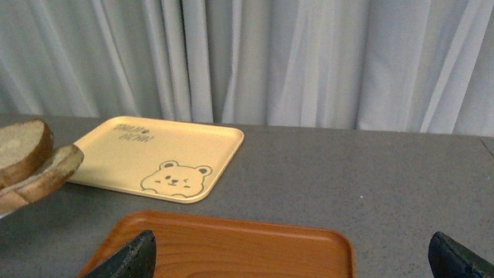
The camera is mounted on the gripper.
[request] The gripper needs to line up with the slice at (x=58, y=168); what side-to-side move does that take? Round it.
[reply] left by 22 cm
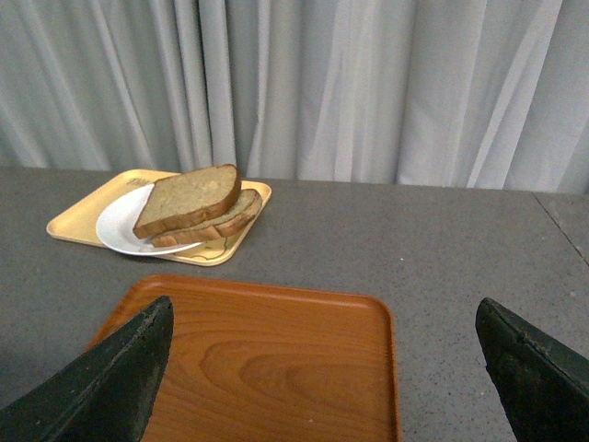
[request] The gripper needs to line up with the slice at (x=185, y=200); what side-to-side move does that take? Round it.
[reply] left by 15 cm
